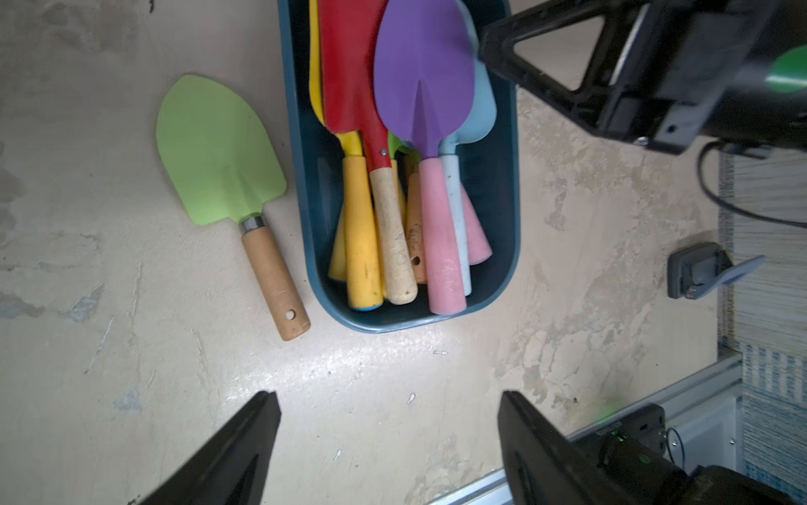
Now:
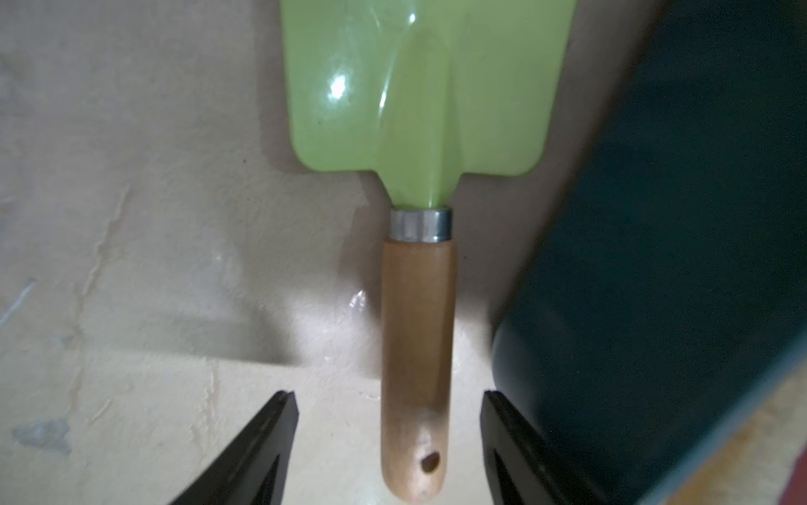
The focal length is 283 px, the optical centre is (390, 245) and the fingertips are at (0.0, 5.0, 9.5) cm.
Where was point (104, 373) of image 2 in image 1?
[148, 354]
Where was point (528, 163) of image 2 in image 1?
[283, 188]
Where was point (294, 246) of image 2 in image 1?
[211, 260]
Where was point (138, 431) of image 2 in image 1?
[172, 385]
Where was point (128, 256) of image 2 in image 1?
[147, 291]
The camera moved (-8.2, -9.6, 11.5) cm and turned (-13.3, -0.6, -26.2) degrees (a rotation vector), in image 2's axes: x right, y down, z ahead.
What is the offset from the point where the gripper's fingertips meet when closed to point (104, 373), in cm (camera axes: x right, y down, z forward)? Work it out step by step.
Same point in image 1: (148, 354)
Lens distortion: small
Without the rotation = (148, 354) rotated by (13.3, 0.6, 26.2) degrees = (149, 173)
Shift in y = 173 − 373 = -200 px
Pixels from centre = 173 − 245 = -72 px
Depth = (focal length × move down − pixels from centre × move ahead) / shift = (283 × (-9.6) − (-72) × 11.5) / (-200) = (-2716.8 − (-828)) / (-200) = -1888.8 / (-200) = 9.4 cm
Right of the camera ≈ -9.5 cm
Down from the camera ≈ 4.0 cm
From the fingertips = (right, down, depth) − fingertips = (-9.5, 4.0, 9.4) − (0.0, 5.0, 9.5) = (-9.5, -1.0, -0.1) cm
Between the fingers? no
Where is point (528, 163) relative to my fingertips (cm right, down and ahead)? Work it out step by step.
Same point in image 1: (283, 188)
Lens distortion: small
Without the rotation = (283, 188) rotated by (13.3, 0.6, 26.2) degrees = (331, 71)
Shift in x = 331 − 528 = -197 px
Pixels from centre = 331 − 390 = -59 px
Depth = (focal length × move right − pixels from centre × move ahead) / shift = (283 × (-8.2) − (-59) × 11.5) / (-197) = (-2320.6 − (-678.5)) / (-197) = -1642.1 / (-197) = 8.3 cm
Right of the camera = (x − centre x) × depth / focal length = (528 − 390) × 8.3 / 283 = 4.0 cm
Down from the camera = (y − centre y) × depth / focal length = (163 − 245) × 8.3 / 283 = -2.4 cm
From the fingertips = (right, down, depth) − fingertips = (4.0, -2.4, 8.3) − (0.0, 5.0, 9.5) = (4.0, -7.4, -1.2) cm
Between the fingers? no
